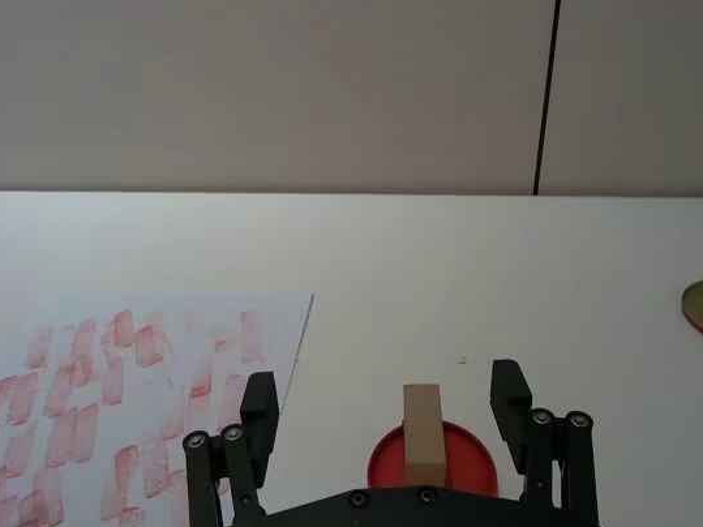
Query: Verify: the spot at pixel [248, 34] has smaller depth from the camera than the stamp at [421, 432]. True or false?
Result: false
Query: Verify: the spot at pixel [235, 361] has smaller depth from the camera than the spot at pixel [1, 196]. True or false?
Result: true
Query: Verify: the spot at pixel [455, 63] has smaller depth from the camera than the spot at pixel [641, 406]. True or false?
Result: false
